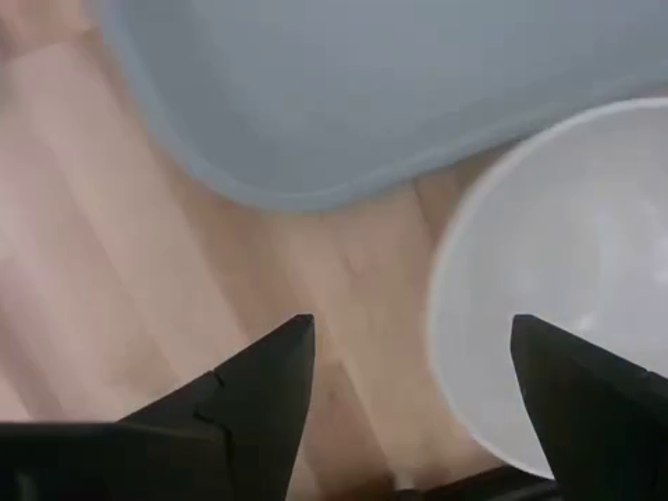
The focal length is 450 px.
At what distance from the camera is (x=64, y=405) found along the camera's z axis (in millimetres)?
262

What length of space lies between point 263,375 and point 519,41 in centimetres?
19.6

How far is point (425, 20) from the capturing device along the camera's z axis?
200 mm

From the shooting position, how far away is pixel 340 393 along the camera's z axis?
253mm

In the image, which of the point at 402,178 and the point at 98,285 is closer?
the point at 402,178

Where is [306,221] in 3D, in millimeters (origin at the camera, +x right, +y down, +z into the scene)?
(-13, -14, 228)

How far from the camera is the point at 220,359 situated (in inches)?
9.88

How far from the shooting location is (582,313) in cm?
22.9

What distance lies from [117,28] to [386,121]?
0.385 feet

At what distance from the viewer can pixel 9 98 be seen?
0.22m

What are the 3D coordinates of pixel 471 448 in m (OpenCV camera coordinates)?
(0.081, 0.117, 0.259)

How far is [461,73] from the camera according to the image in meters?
0.20

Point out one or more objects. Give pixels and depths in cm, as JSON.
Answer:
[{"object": "white bowl", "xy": [622, 279], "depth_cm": 22.1}]

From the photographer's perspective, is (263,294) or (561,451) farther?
(263,294)

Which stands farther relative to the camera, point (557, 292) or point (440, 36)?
point (557, 292)

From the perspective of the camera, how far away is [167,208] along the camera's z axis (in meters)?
0.23

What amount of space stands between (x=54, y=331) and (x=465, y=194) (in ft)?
0.74

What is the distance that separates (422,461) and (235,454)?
0.23m
